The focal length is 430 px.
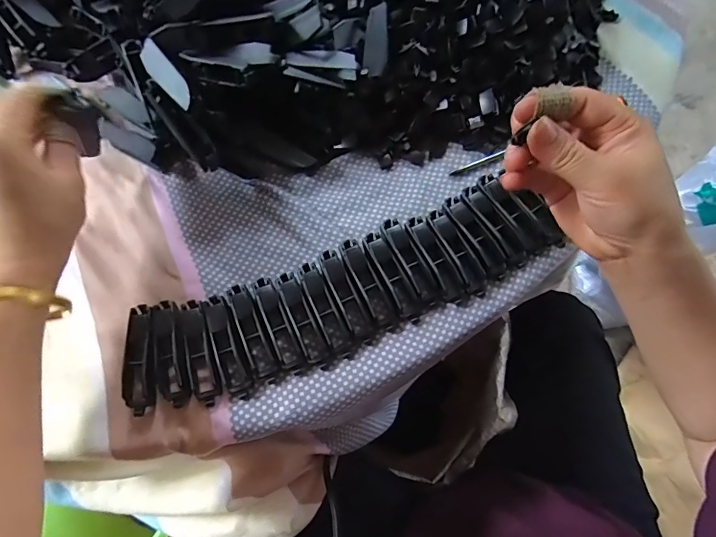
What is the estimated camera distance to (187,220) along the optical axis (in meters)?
0.36

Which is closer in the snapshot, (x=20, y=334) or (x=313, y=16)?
(x=20, y=334)

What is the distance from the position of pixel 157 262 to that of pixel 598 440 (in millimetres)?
512

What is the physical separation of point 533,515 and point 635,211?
28.5cm

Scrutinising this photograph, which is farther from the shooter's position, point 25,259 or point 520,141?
point 25,259

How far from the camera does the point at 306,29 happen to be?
1.130ft

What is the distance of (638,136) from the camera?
232 millimetres

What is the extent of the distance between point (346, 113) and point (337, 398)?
0.23 metres

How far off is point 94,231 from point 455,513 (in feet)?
1.59

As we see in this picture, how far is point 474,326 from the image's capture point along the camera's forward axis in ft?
1.04

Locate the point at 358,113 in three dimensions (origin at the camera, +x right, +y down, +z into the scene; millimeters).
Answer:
(0, -131, 367)

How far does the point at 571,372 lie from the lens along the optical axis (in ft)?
1.75

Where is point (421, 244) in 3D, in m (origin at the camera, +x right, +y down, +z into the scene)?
(0.049, -0.018, 0.324)

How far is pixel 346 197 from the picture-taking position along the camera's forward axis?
1.185ft

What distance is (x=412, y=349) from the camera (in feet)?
1.02

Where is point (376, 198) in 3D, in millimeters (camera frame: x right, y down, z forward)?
(16, -58, 361)

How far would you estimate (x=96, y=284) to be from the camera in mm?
336

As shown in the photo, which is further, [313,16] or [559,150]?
[313,16]

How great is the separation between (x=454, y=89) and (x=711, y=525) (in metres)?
0.36

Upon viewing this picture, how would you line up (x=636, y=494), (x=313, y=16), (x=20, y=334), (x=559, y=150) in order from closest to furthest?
(x=559, y=150)
(x=20, y=334)
(x=313, y=16)
(x=636, y=494)

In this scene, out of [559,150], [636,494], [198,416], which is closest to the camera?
[559,150]

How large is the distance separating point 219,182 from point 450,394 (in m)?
0.74

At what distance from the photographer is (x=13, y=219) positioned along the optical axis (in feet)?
0.85
